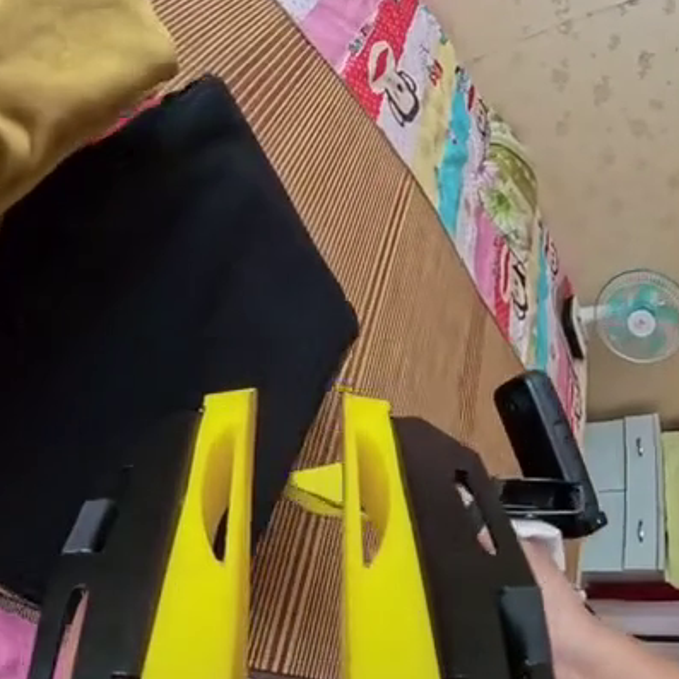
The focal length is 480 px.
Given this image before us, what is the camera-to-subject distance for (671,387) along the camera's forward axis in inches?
105.27

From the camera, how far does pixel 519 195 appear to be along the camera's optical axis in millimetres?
1574

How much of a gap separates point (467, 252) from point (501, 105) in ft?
2.81

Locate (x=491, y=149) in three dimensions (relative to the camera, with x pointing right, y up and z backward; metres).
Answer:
(0.537, 0.677, -1.613)

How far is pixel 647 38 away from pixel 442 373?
4.866 feet

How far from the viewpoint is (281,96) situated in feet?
2.47

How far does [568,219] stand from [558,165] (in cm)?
29.1

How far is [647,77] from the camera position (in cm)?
144.7

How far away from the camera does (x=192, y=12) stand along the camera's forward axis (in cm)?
63.5

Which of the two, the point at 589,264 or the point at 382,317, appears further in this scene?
the point at 589,264

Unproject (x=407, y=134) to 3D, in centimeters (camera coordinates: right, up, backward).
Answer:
(16.7, 49.6, -111.6)

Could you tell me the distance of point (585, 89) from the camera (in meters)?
1.57

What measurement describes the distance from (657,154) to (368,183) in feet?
4.98

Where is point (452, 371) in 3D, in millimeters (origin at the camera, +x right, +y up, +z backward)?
(244, -67, -1027)

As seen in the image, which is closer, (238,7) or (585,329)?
(238,7)

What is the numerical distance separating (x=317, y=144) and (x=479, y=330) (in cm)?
63.6

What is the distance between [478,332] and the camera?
3.892 ft

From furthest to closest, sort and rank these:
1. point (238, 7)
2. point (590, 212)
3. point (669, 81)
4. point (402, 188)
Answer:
1. point (590, 212)
2. point (669, 81)
3. point (402, 188)
4. point (238, 7)

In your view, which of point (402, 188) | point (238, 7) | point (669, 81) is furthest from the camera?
point (669, 81)

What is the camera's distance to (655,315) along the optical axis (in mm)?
1834

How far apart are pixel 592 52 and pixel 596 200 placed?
665 millimetres

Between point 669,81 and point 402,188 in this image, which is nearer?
point 402,188

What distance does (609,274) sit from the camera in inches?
86.43
